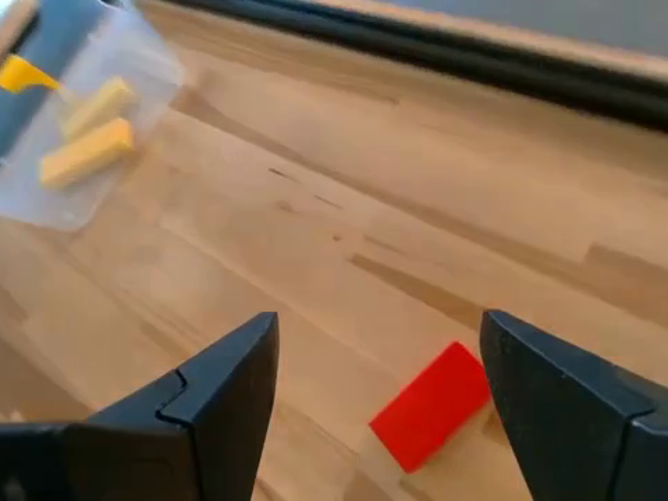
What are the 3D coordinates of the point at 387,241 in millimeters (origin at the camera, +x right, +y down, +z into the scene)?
(33, -6, 279)

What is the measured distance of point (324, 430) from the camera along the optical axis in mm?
257

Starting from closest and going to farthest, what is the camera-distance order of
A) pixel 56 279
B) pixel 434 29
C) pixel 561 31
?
pixel 561 31 → pixel 434 29 → pixel 56 279

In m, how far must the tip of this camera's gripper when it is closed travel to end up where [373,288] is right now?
0.165

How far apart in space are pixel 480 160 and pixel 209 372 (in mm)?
240

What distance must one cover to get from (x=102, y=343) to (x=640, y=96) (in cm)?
38.7

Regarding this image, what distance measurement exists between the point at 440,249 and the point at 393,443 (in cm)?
11.1

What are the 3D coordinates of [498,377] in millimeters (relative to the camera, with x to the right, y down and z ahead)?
(35, 27, 93)

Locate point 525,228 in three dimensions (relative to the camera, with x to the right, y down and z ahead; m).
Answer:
(0.108, -0.012, 0.251)

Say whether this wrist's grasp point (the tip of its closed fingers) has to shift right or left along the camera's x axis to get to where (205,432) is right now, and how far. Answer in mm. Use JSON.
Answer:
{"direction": "left", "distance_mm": 31}

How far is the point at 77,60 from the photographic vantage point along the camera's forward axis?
18.76 inches

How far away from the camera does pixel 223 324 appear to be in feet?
1.002

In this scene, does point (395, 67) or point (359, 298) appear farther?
point (395, 67)

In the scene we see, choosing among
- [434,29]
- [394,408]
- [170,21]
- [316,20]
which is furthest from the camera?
[170,21]

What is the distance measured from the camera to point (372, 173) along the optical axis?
29.9 centimetres

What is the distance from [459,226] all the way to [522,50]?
114mm

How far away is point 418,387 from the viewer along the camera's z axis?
21.8 cm

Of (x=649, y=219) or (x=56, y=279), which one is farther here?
(x=56, y=279)

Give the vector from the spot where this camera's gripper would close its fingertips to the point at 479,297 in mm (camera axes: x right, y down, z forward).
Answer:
(68, 7, 140)

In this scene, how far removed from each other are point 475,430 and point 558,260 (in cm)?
10.0

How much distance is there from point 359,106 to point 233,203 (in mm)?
116

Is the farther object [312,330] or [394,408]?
[312,330]

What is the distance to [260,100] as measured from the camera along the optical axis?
0.358 m

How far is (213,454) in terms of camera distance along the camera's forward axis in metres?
0.067

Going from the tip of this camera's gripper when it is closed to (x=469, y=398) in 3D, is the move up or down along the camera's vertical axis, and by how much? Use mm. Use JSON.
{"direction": "down", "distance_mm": 51}

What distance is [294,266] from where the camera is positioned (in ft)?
0.981

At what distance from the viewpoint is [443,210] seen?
0.272m
